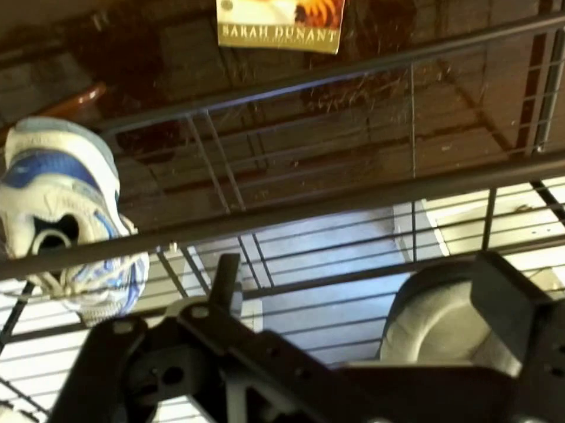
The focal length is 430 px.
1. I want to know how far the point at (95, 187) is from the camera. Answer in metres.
It's 0.408m away.
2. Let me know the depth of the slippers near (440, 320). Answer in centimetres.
It's 28.9cm away.
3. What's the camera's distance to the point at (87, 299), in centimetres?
I'd say 41.7cm.
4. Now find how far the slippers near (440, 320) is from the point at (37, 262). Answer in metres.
They're about 0.268m apart.
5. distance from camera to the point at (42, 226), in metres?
Estimated at 0.387m.
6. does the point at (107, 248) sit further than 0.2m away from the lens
yep
